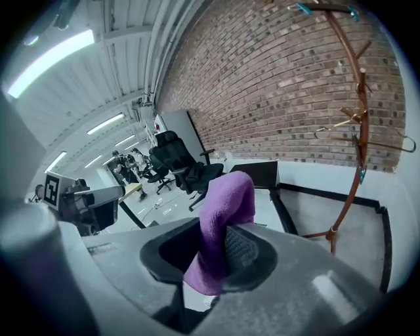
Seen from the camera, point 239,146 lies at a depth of 131cm.
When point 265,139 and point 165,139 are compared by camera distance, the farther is point 165,139.
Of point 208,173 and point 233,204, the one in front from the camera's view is point 233,204.
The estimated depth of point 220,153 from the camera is 170cm.
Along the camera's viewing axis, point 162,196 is 214cm out.
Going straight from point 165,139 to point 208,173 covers 70cm.
